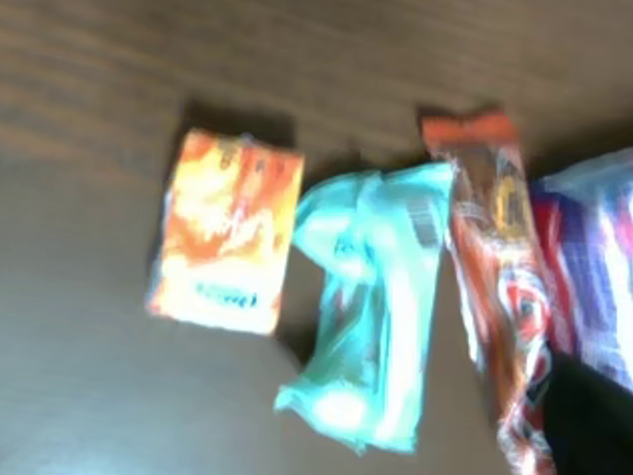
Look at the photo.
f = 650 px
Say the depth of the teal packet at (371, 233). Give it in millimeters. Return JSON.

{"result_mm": 263}

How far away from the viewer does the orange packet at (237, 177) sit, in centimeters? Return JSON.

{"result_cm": 26.4}

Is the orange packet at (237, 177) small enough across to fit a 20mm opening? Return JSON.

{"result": false}

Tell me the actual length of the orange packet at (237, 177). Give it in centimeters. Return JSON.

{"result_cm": 7.6}

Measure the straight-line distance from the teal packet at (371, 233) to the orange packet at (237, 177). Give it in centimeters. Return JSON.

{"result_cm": 5.9}

